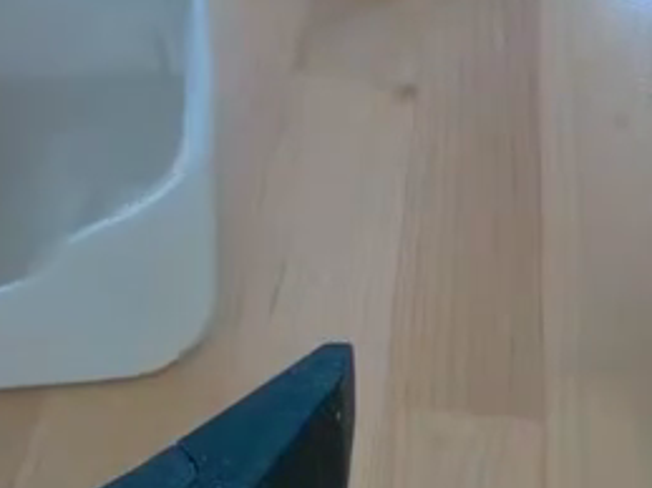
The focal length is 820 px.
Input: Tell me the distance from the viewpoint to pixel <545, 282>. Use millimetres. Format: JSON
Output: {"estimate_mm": 254}
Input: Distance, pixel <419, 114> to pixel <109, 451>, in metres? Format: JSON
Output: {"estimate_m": 0.154}
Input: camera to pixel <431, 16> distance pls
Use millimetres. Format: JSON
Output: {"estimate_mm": 329}
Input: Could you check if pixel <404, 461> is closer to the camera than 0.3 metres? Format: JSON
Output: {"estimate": true}
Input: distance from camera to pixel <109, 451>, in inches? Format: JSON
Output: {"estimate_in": 9.1}
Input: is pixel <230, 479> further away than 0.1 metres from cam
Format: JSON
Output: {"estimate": false}
